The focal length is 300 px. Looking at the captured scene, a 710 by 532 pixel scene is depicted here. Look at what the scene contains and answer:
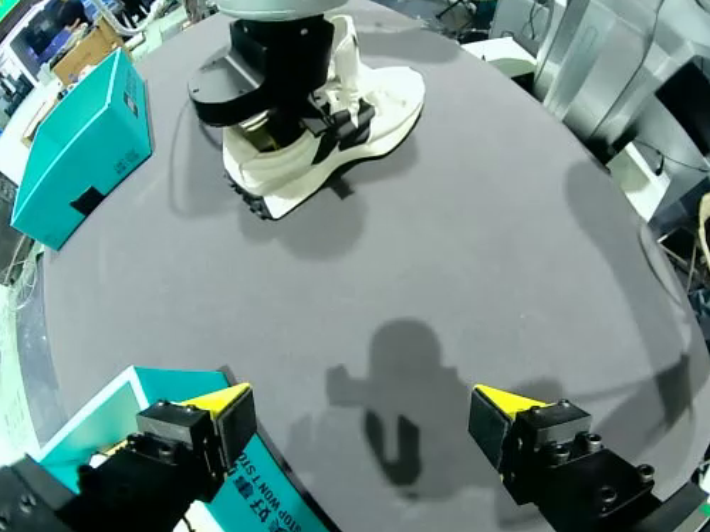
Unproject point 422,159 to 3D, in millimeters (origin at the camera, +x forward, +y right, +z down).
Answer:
(362, 84, -137)

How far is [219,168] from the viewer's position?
38.6cm

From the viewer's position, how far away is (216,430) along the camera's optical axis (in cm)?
7.5

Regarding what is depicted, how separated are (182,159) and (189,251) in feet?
0.57

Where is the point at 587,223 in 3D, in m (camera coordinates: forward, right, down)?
(0.316, 0.313, -0.064)

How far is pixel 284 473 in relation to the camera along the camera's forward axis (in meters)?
0.25

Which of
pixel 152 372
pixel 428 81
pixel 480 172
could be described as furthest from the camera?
pixel 428 81

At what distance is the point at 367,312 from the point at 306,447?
15.6cm

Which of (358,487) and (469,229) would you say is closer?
(358,487)

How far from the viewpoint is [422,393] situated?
0.27 metres

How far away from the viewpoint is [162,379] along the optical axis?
188mm

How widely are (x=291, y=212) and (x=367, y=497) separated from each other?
0.33m

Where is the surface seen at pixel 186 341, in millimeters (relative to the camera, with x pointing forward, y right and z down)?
(308, -201, 85)

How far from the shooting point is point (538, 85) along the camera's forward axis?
2.134 feet

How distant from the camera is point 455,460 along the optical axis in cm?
24.6

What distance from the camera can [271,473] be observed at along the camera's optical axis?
0.764ft

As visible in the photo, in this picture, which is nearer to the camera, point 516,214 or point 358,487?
point 358,487

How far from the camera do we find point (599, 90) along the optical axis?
44.9 centimetres

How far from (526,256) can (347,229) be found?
21.1 cm

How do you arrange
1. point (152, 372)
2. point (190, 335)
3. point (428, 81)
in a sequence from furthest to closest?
point (428, 81)
point (190, 335)
point (152, 372)

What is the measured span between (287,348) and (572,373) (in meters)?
0.32

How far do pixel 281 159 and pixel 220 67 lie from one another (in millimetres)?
118
